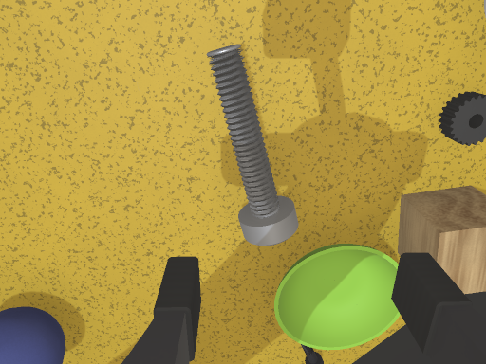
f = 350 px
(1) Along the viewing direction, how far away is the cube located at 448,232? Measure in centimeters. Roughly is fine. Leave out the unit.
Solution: 21
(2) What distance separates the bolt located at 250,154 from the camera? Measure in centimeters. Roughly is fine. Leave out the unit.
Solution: 21
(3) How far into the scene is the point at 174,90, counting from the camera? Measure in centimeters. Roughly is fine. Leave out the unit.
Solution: 22
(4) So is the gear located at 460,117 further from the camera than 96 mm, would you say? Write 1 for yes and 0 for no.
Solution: 1
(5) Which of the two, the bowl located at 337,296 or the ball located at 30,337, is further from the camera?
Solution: bowl
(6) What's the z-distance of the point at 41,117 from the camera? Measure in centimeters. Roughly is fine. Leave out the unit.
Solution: 22
